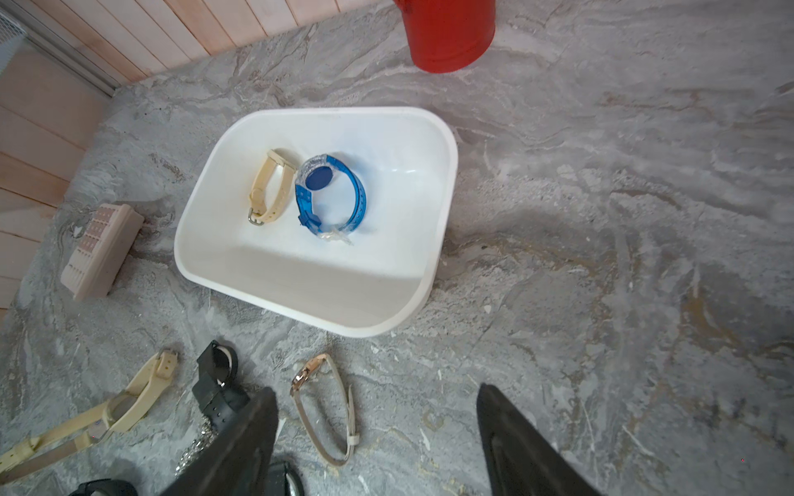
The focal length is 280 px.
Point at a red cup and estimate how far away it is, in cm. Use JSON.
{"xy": [450, 28], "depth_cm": 26.0}
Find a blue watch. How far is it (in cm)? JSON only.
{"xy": [315, 172], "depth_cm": 27.9}
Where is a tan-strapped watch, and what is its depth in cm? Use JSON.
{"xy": [315, 362], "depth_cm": 22.7}
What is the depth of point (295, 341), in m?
0.266
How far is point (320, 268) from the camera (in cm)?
27.7
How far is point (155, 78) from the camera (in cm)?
57.5
